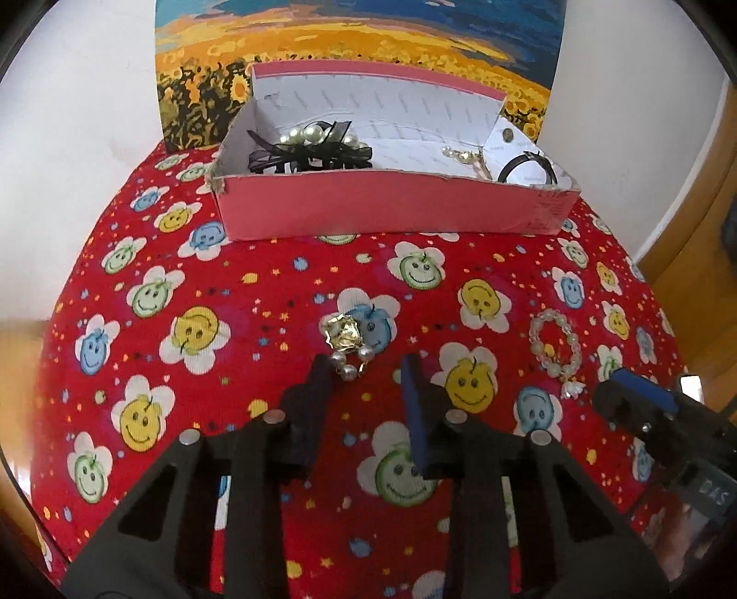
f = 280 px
For the log: distance between the red smiley-face cloth at <230, 285> and the pink cardboard box at <391, 202>?
(a) 6 cm (b) 4 cm (c) 10 cm
=> c
For the log: distance between the surface at <570, 263> and the gold-and-pearl earring at <345, 341>?
(a) 11 cm (b) 7 cm (c) 20 cm
=> c
For the log: distance between the surface at <396, 157> and the surface at <378, 223>?
(a) 12 cm (b) 7 cm (c) 19 cm
=> a
For the log: distance between the surface at <435, 469> and the surface at <434, 207>?
(a) 46 cm (b) 15 cm (c) 26 cm (d) 8 cm
=> b
For the log: distance between the surface at <350, 183> and the surface at <418, 375>?
(a) 6 cm (b) 16 cm (c) 10 cm
=> c
